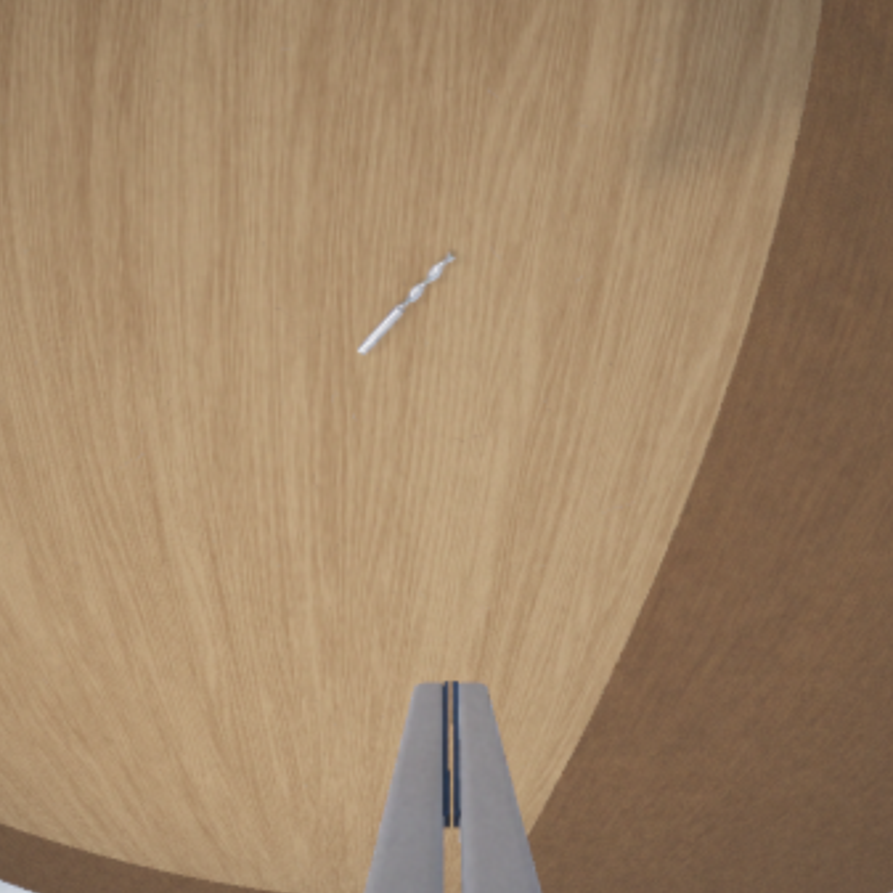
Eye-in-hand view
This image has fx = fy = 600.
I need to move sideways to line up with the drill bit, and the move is 2 cm left.
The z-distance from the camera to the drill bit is 28 cm.
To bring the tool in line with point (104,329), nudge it left.
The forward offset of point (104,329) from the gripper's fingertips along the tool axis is 20 cm.
